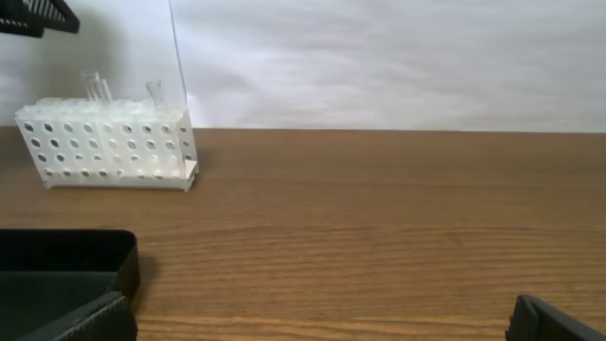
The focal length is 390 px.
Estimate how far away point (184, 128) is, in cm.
44.6
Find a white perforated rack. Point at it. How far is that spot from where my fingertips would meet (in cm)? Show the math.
Where the fingertips would meet: pixel (324, 314), depth ≈ 9.8 cm
White perforated rack: pixel (115, 142), depth ≈ 43.9 cm
Ahead = object depth - fingertip depth = 43.9 - 9.8 = 34.1 cm
Right of the fingertips ≈ -23.7 cm
Down from the fingertips ≈ -9.4 cm
Straight-line distance = sqrt(ahead^2 + right^2 + down^2) = sqrt(34.1^2 + (-23.7)^2 + (-9.4)^2) = 42.6 cm
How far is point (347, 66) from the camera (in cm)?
57.6
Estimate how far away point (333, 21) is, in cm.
54.1
